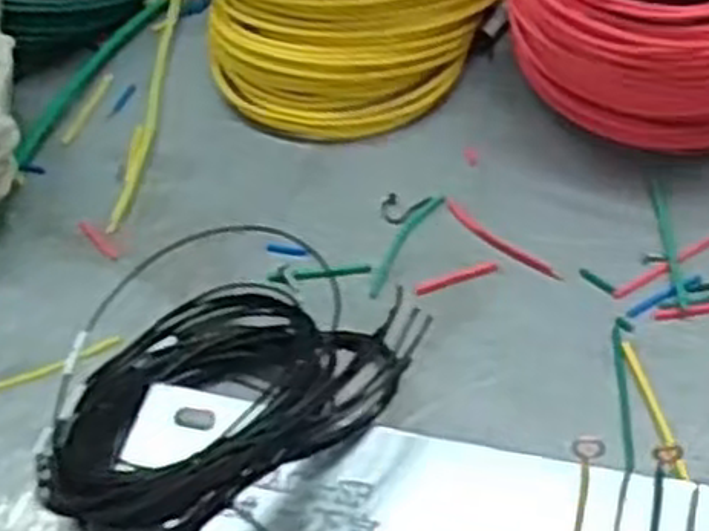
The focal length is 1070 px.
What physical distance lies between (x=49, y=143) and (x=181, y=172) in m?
0.089

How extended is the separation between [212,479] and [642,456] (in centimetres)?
19.2

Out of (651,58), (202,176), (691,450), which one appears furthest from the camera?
(202,176)

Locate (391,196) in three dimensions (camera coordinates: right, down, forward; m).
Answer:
(0.021, -0.038, 0.592)

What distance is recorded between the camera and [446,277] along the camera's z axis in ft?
1.798

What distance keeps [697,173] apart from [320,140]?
0.711 ft

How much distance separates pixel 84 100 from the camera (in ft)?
2.207

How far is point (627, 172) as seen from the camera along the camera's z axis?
23.26 inches

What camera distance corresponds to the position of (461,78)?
650 millimetres

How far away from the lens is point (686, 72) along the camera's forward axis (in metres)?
0.543

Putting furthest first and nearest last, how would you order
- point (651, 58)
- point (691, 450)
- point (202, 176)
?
point (202, 176) → point (651, 58) → point (691, 450)

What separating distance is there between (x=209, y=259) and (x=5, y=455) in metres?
0.135

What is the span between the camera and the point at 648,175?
0.587 metres

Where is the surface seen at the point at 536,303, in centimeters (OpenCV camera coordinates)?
(9.2, 1.9, 53.5)

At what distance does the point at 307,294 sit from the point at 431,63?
18.2 centimetres

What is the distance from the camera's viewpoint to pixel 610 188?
1.910ft

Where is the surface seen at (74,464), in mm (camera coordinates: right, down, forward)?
(-114, 82, 462)

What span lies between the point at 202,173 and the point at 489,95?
6.92 inches

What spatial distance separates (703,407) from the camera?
49.2 centimetres

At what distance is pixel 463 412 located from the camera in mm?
496

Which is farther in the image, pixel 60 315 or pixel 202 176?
pixel 202 176

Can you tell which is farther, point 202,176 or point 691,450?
point 202,176
